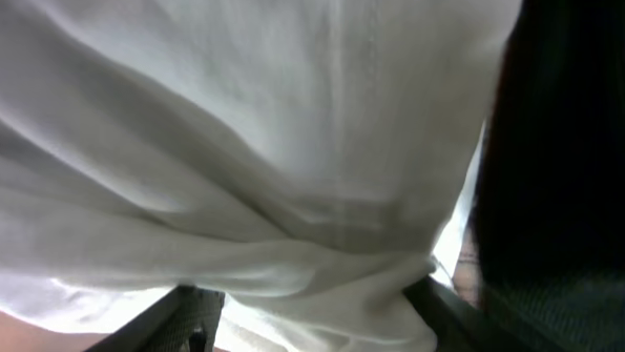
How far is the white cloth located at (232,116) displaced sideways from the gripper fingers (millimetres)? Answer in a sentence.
The horizontal offset in the image from the tool tip to the white cloth located at (232,116) is 17 mm left.
